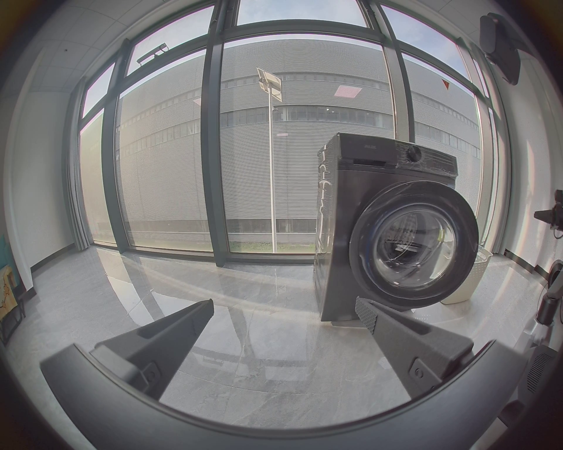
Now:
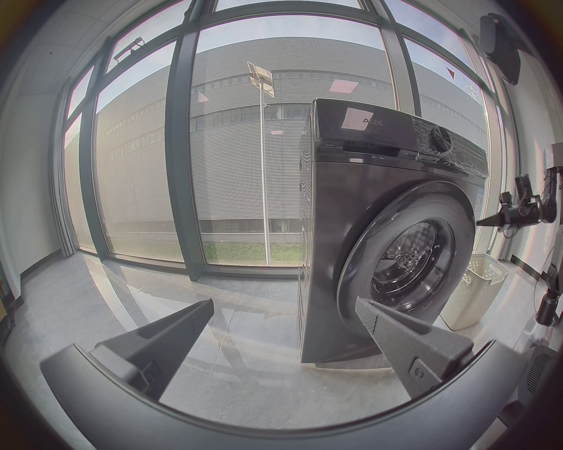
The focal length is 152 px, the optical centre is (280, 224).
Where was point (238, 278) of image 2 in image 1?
[259, 263]
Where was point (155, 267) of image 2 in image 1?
[180, 257]
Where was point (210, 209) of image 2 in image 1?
[237, 203]
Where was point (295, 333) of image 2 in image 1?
[313, 301]
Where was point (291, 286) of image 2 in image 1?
[307, 268]
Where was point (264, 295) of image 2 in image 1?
[284, 275]
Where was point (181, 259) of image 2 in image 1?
[208, 248]
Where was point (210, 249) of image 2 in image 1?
[235, 238]
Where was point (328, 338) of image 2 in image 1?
[343, 293]
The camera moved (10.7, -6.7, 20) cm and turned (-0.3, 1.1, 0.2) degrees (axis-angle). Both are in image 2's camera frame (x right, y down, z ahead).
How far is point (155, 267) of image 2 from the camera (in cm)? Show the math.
Match in image 1: (180, 257)
Lens distortion: too large to triangulate
Estimated depth ≈ 107.9 cm
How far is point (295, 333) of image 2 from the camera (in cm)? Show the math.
Match in image 1: (313, 301)
Lens distortion: too large to triangulate
Estimated depth ≈ 61.8 cm
